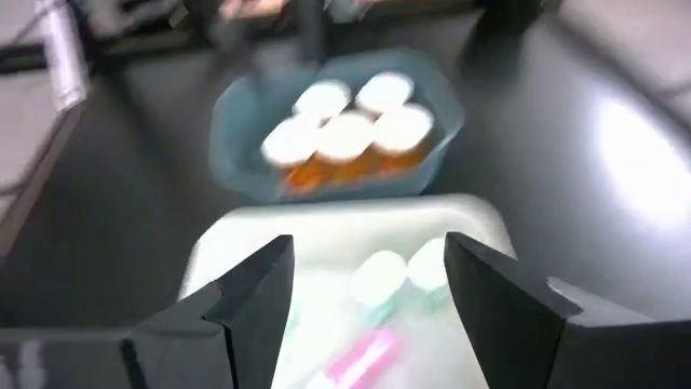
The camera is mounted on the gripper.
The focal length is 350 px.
Tell me the distance between the camera and the spot at pixel <117, 70>. No need to be exact.
Answer: 556 mm.
does the spot at pixel <233, 204> sit further than 200 mm away from the lens
Answer: Yes.
depth of the spot at pixel <577, 196>
No need to be exact.
Answer: 334 mm.
Is the spot at pixel <507, 185> or is the spot at pixel <201, 160> the farther one from the camera?
Answer: The spot at pixel <201, 160>.
What distance is there between the spot at pixel <273, 64> and the spot at pixel <201, 160>? No need to be exact.
Answer: 211 mm.
